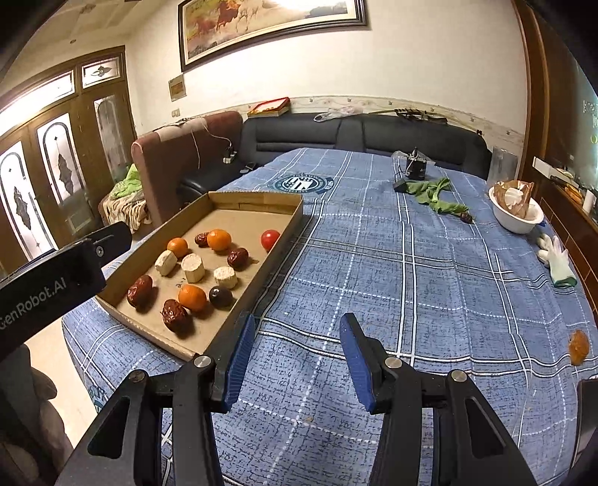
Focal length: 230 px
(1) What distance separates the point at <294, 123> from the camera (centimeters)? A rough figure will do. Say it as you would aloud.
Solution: One hundred forty centimetres
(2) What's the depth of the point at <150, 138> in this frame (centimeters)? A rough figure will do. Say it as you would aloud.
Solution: One hundred thirteen centimetres
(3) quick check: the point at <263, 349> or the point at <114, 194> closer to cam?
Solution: The point at <263, 349>
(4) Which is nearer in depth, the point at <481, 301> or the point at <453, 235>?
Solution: The point at <481, 301>
